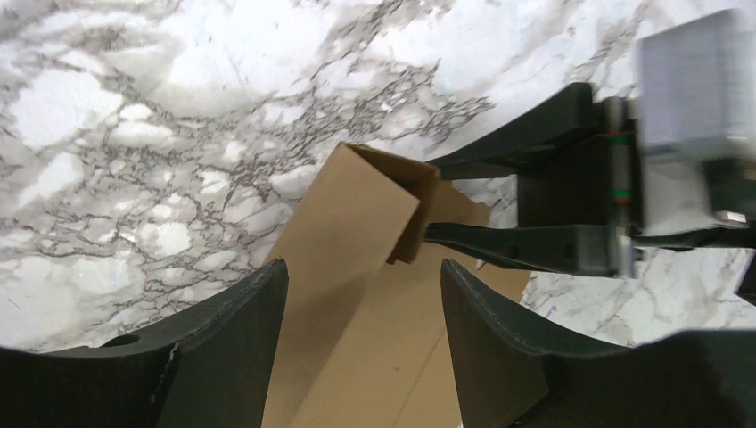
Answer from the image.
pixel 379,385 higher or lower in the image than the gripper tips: Lower.
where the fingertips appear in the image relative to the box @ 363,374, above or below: Above.
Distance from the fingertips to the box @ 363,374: 16.7cm.
